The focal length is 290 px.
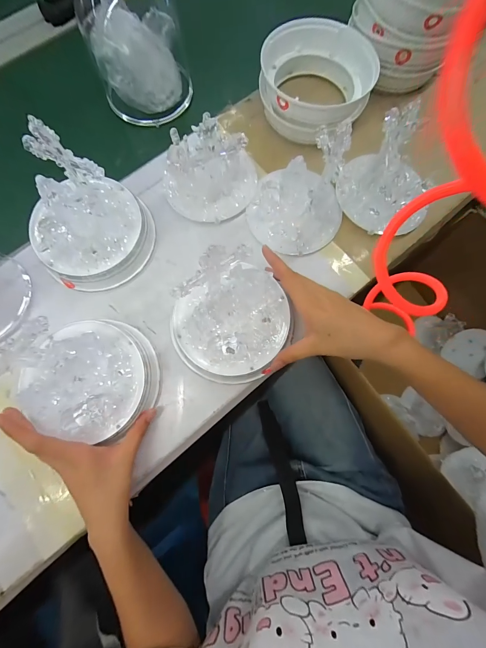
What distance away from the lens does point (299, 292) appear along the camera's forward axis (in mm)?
300

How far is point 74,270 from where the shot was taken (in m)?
0.35

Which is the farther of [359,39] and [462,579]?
[359,39]

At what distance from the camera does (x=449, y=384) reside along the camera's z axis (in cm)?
28.9

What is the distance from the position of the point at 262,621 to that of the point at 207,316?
11.25 inches

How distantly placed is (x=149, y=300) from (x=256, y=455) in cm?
30.7

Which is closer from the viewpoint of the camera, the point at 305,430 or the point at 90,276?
the point at 90,276

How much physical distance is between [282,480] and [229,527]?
0.347 ft

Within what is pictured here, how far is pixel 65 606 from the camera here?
0.47m

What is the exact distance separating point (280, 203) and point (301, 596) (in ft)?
1.46

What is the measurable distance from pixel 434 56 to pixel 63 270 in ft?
1.86

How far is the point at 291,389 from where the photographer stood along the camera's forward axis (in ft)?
1.55

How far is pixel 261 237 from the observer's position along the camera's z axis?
39.5cm

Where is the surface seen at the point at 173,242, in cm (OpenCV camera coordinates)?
(-9.5, -11.2, 39.6)

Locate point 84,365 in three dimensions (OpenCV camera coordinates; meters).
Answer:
(-0.177, 0.047, 0.321)

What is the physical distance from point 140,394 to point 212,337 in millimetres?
102

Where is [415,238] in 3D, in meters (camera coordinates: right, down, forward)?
(0.239, -0.118, 0.399)

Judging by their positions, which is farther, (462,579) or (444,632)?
(462,579)

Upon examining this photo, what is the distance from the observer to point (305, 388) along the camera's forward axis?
46.8cm

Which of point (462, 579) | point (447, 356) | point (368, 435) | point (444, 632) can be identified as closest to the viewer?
point (444, 632)

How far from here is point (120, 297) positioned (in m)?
0.38

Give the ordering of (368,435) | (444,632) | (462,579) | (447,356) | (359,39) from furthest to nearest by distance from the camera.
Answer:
1. (447,356)
2. (368,435)
3. (359,39)
4. (462,579)
5. (444,632)

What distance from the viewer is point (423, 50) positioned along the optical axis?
1.281ft
